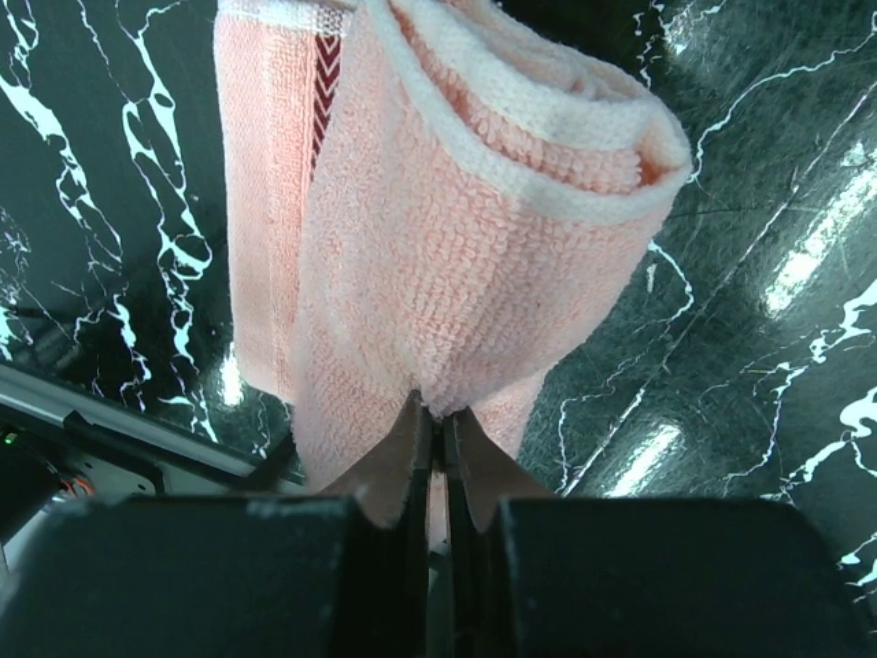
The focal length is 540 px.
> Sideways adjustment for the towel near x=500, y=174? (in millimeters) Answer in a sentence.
Laterally, the towel near x=500, y=174 lies away from the gripper tips by 13 millimeters to the right.
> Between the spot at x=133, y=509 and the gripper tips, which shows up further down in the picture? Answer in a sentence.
The spot at x=133, y=509 is further down in the picture.
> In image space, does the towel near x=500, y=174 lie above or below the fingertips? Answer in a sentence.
In the 2D image, the towel near x=500, y=174 is above the fingertips.
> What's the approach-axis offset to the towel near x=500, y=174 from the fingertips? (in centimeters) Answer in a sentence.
Only counting the approach direction, the towel near x=500, y=174 is forward of the fingertip plane by 1.3 centimeters.
